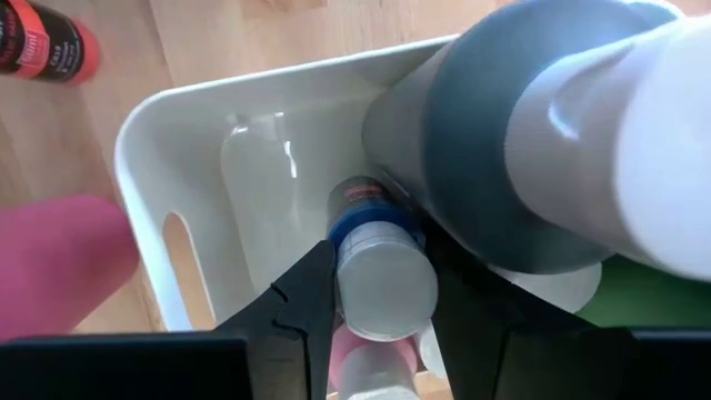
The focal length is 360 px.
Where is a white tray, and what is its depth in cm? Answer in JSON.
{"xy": [238, 146], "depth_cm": 19.2}
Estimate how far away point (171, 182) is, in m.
0.140
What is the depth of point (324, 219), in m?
0.202
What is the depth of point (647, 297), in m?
0.097
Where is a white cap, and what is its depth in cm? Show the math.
Position in the image: (386, 277)
Edges: (377, 221), (396, 339)
Size in the image = √((396 - 377)² + (339 - 221)²) = 120 px
Real size ≈ 3.1 cm
Depth = focal length × real size / size in the image = 360 × 3.1 / 120 = 9.3 cm
